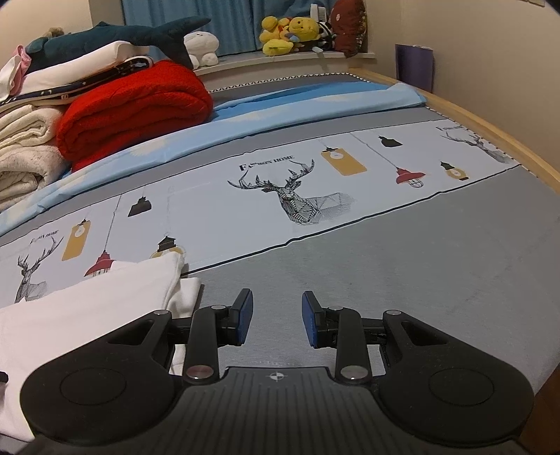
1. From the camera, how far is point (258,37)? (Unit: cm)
approximately 155.5 cm
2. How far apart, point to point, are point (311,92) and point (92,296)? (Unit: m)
approximately 1.029 m
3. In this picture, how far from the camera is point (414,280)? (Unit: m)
approximately 0.311 m
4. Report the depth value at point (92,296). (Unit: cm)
approximately 33.9 cm
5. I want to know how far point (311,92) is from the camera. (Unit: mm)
approximately 965 mm
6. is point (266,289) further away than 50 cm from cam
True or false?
false
